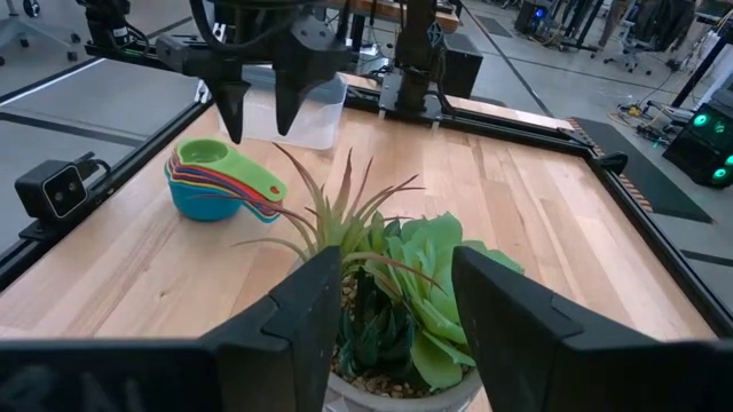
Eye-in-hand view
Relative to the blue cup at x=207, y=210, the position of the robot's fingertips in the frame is lower.
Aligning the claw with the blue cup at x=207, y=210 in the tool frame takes 18.1 cm to the left and 9.0 cm down.
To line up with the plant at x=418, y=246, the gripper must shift right.
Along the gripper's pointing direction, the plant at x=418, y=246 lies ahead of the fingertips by 8.6 cm.
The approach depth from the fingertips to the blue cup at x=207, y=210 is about 27.8 cm.
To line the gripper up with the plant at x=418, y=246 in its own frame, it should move 1.8 cm to the right and 3.6 cm down.
